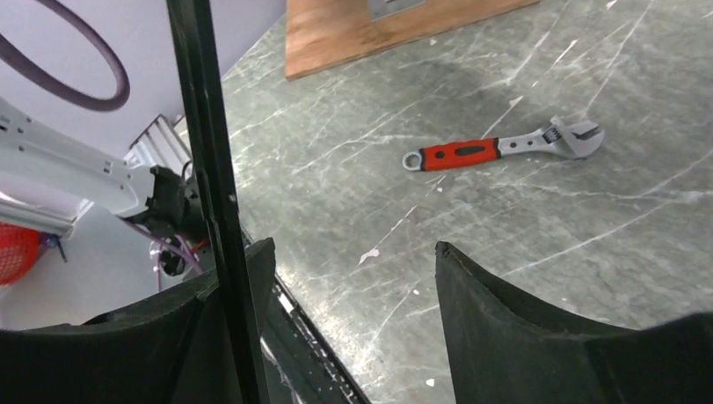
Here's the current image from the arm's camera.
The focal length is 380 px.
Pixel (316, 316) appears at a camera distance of 53.3 centimetres.
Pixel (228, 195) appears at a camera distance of 8.4 centimetres.
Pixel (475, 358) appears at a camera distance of 9.1 centimetres.
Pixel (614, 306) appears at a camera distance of 40.4 centimetres.
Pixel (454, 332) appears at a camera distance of 11.4 centimetres.
